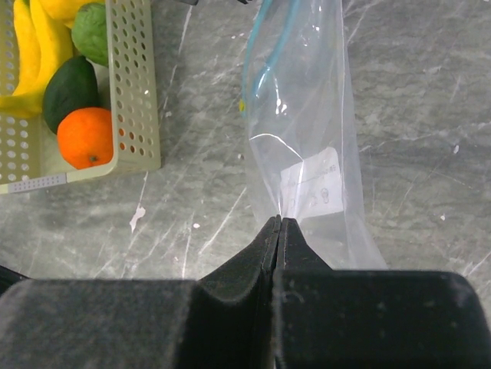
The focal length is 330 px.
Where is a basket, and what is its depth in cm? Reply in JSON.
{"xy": [15, 163], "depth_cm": 42.1}
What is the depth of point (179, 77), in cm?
41.1
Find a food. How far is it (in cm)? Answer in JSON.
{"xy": [71, 95], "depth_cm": 38.4}
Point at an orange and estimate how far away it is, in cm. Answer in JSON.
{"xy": [85, 137], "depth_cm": 35.0}
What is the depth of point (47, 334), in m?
0.03
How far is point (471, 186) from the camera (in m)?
0.32
